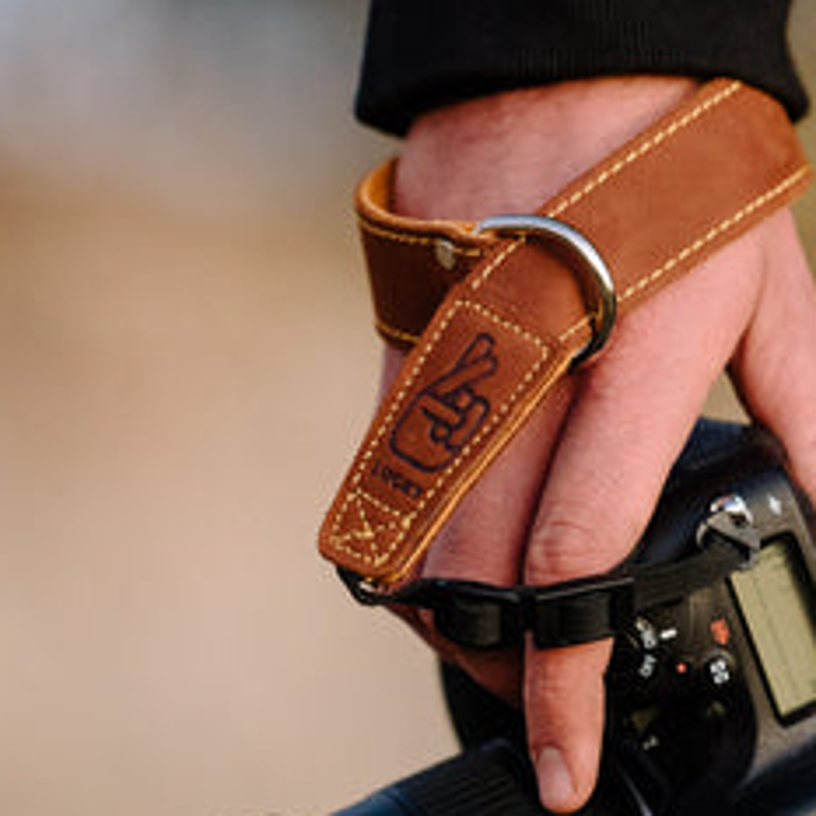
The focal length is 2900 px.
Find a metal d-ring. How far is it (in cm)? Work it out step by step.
Pixel: (579, 260)
Edges: (530, 218), (614, 327)
Size in pixels = sqrt((614 - 530)^2 + (327 - 218)^2) = 138 px
Physical size: about 2.8 cm
Distance = focal length * physical size / size in pixels = 2900 * 2.8 / 138 = 58.8 cm
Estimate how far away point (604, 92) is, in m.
0.602
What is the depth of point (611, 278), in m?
0.591
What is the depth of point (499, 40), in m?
0.596
